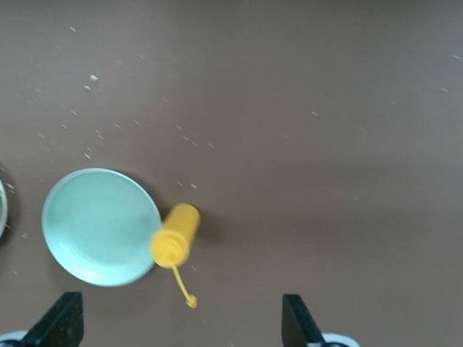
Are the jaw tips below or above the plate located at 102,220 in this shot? Below
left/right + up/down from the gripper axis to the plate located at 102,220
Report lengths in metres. Left 0.163 metres, down 0.058 metres
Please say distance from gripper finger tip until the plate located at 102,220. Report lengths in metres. About 0.437 metres
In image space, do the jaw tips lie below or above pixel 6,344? Above
